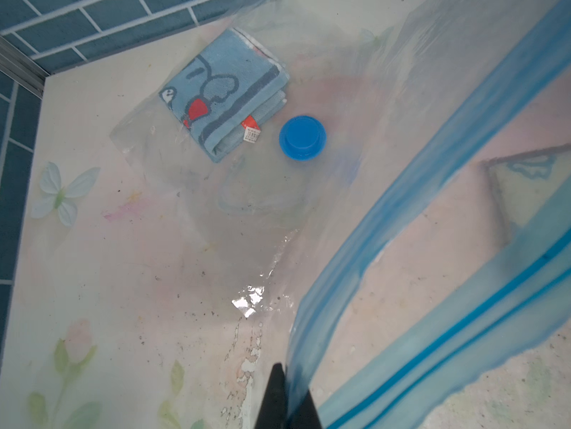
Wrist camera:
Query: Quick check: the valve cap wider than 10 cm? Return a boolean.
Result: false
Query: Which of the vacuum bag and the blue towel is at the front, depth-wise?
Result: the vacuum bag
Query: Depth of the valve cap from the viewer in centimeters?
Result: 26.9 cm
